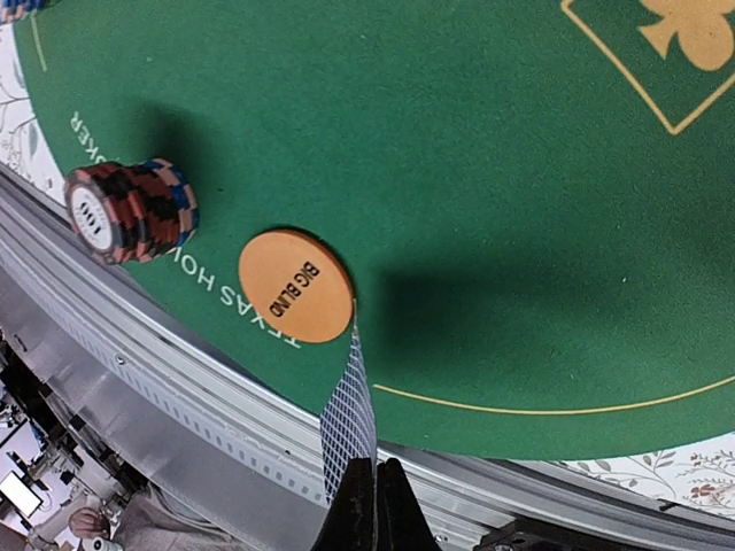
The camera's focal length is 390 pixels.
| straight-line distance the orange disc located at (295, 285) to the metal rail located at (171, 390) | 18 cm |
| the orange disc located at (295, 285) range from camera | 14 cm |
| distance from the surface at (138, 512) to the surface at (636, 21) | 107 cm |
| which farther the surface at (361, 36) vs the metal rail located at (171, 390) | the metal rail located at (171, 390) |
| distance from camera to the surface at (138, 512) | 69 cm |
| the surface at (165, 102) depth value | 12 cm |
